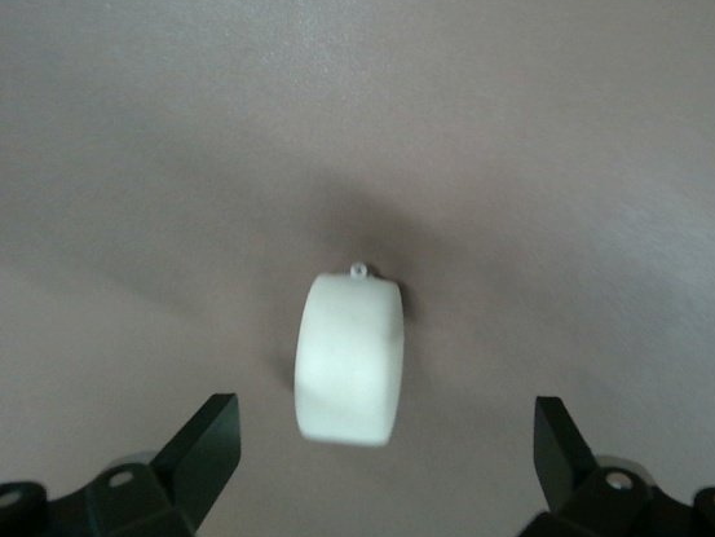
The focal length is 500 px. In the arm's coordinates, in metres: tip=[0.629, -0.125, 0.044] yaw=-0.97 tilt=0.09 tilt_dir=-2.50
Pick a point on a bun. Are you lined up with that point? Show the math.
Bun: at (349, 360)
Where the gripper would land: (387, 410)
Offset right in the image ≈ -0.012 m
Offset up in the image ≈ 0.020 m
Image right, in the arm's axes = (cos(yaw), sin(yaw)) = (cos(-0.97), sin(-0.97)) = (0.565, -0.825)
Image up, in the arm's axes = (-sin(yaw), cos(yaw)) = (0.825, 0.565)
Move = offset right × image right + offset up × image up = -0.012 × (0.565, -0.825) + 0.020 × (0.825, 0.565) = (0.010, 0.021) m
Goal = tip + move = (0.629, -0.125) + (0.010, 0.021) = (0.639, -0.104) m
Length of the move = √(0.010² + 0.021²) = 0.023 m
Lined up (within 0.02 m)? 0.023 ≥ 0.02, so no
